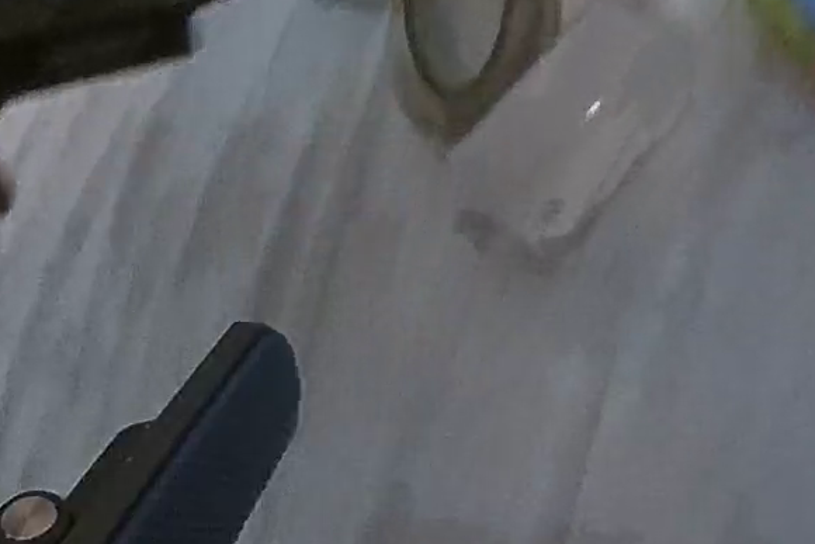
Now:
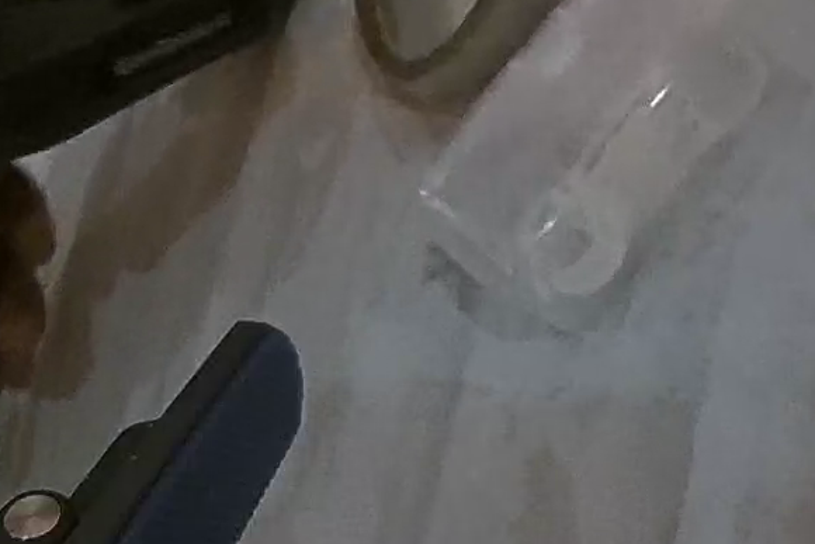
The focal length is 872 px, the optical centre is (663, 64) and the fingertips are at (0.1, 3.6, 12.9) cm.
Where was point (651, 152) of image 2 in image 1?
[605, 150]
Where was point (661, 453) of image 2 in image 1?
[596, 357]
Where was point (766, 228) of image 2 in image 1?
[679, 200]
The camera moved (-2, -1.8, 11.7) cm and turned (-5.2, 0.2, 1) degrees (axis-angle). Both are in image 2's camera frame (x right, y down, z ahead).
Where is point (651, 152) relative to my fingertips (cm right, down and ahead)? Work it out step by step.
Same point in image 1: (605, 150)
Lens distortion: small
Without the rotation = (605, 150) rotated by (5.2, -0.2, -1) degrees = (603, 72)
Parallax in y = 72 - 152 = -80 px
Pixels from centre = 72 - 64 = 8 px
Depth = (focal length · move down - pixels from centre · move ahead) / parallax = (872 · (-1.8) - 8 · 11.7) / (-80) = (-1569.6 - 93.6) / (-80) = -1663.2 / (-80) = 20.8 cm
Right of the camera = (x - centre x) · depth / focal length = (651 - 663) · 20.8 / 872 = -0.3 cm
Down from the camera = (y - centre y) · depth / focal length = (152 - 64) · 20.8 / 872 = 2.1 cm
From the fingertips = (right, down, depth) - fingertips = (-0.3, 2.1, 20.8) - (0.1, 3.6, 12.9) = (-0.4, -1.5, 7.9) cm
Between the fingers? no
